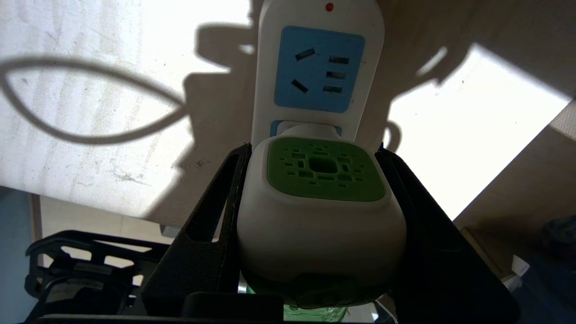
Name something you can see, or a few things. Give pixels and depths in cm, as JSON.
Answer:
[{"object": "power strip", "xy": [315, 67], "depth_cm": 11.2}]

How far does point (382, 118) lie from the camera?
18.6cm

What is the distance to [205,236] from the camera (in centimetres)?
8.0

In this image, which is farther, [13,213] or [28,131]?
[13,213]

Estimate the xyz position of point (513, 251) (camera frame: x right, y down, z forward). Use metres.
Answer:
(0.840, 0.324, 1.098)

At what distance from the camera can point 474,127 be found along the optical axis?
0.191 m

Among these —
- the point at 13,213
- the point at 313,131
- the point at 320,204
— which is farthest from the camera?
the point at 13,213

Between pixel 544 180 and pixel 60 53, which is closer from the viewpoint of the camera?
pixel 60 53

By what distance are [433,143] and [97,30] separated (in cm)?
20.8

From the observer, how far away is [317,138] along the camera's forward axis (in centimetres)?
10.0

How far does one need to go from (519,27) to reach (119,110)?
9.07 inches

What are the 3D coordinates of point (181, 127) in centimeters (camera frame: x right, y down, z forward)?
(-6.8, -2.4, 18.4)

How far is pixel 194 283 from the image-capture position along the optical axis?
0.217 feet

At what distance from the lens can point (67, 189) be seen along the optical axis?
20.5cm

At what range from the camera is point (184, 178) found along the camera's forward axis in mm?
206

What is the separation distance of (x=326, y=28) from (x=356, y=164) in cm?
5.3

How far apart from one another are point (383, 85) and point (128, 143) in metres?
0.163

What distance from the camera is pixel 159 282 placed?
0.216 ft
